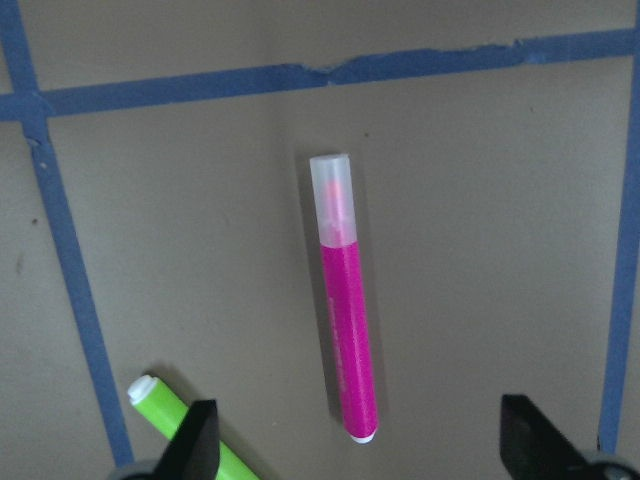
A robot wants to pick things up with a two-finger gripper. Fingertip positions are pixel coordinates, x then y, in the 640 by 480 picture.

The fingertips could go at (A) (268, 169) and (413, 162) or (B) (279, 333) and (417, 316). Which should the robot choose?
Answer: B

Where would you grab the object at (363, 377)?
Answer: [[302, 309], [390, 299]]

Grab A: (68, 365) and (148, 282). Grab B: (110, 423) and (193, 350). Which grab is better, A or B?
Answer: B

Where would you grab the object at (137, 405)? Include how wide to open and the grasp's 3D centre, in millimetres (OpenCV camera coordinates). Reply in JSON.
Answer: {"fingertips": [[132, 416], [188, 375]], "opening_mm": 36, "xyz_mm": [-76, 73, 213]}

